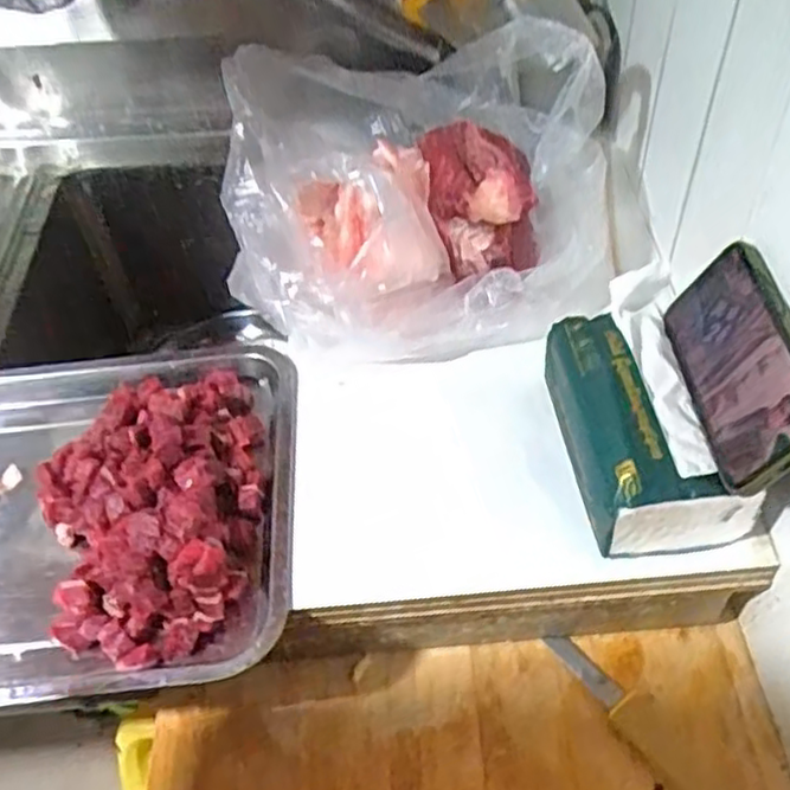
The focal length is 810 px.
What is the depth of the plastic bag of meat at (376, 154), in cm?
60.1
